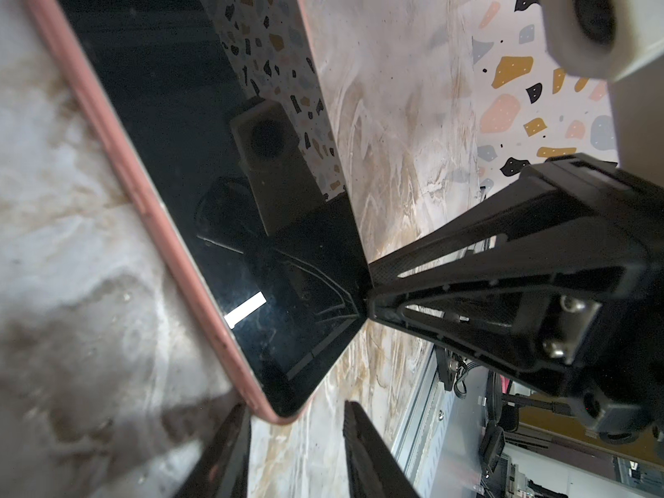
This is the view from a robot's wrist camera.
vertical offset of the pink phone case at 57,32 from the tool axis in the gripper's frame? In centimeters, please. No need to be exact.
10cm up
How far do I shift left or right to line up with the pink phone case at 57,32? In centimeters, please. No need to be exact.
5cm left
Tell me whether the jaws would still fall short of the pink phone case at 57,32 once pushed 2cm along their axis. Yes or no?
no
